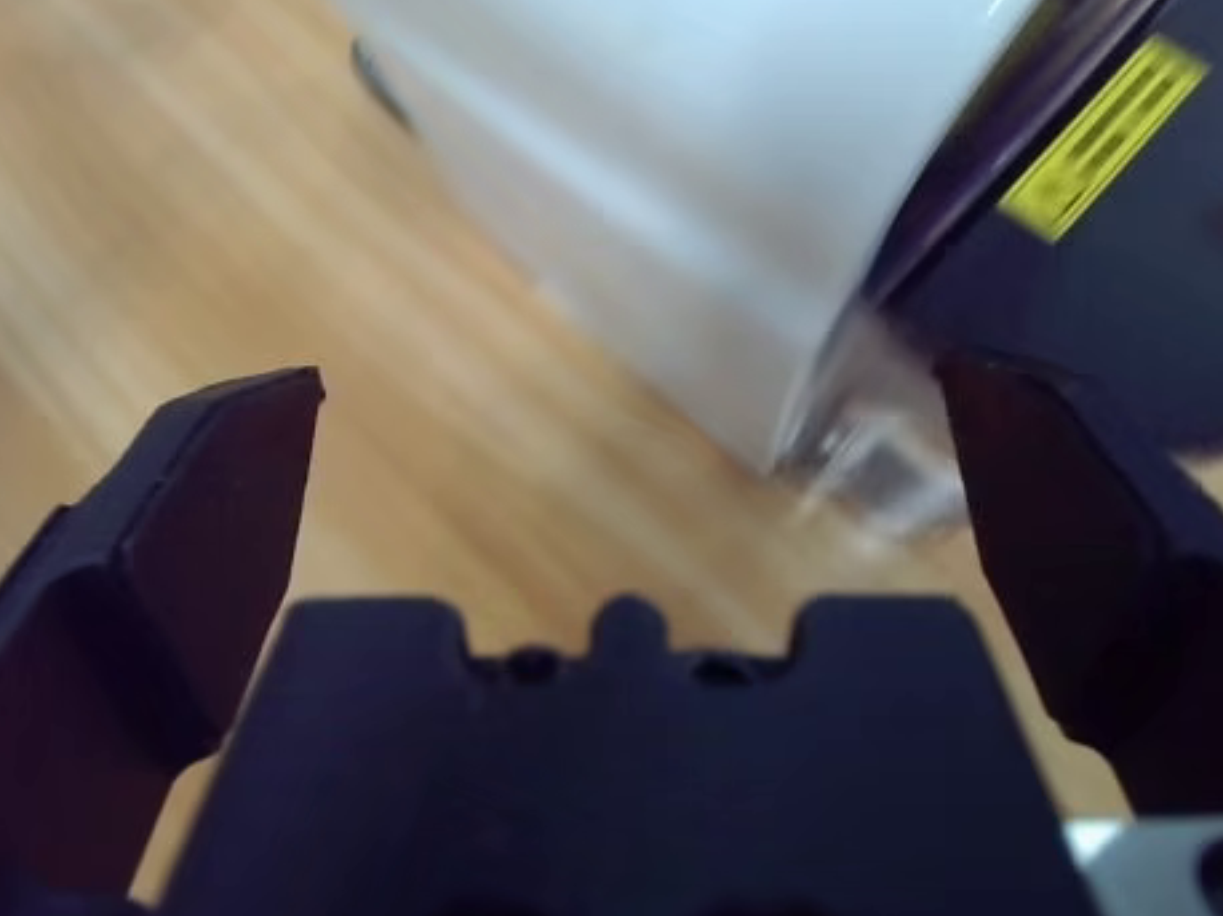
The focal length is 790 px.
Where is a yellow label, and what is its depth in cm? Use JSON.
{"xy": [1109, 134], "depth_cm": 14.5}
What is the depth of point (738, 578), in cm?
29.4
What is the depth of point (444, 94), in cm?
21.5
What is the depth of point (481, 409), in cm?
32.2
